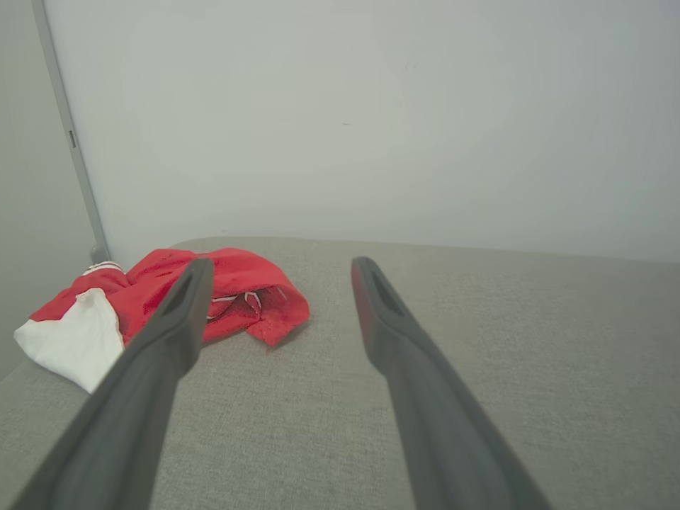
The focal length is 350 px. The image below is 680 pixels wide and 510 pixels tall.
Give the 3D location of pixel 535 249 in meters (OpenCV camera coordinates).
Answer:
(0.365, -0.011, 0.693)

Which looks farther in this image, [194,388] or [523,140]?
[523,140]

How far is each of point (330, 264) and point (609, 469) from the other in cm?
32.0

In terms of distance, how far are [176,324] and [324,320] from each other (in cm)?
28.0

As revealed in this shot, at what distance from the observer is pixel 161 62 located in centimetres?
61.3

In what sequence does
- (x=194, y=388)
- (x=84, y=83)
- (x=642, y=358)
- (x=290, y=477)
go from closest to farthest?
(x=290, y=477)
(x=194, y=388)
(x=642, y=358)
(x=84, y=83)

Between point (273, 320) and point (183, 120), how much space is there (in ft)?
1.768

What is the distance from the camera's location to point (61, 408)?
0.254 meters

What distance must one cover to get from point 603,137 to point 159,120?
811 mm

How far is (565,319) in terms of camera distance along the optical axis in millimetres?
362

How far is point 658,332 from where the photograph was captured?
346 mm

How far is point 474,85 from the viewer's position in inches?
23.02

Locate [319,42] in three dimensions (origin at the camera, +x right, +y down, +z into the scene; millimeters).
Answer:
(-35, -366, 577)

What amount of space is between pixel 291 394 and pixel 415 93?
0.532 m

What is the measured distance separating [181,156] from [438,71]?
51.8cm

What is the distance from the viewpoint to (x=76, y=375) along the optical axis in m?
0.263

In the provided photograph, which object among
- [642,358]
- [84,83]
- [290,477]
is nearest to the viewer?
[290,477]

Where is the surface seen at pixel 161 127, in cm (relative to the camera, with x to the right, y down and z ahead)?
(-37.1, -26.7, 67.0)

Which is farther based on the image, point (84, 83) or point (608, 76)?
point (84, 83)

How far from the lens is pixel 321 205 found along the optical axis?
70.4 cm

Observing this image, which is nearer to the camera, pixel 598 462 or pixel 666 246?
pixel 598 462

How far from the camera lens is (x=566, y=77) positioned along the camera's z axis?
567 mm

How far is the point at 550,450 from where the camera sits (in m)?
0.242
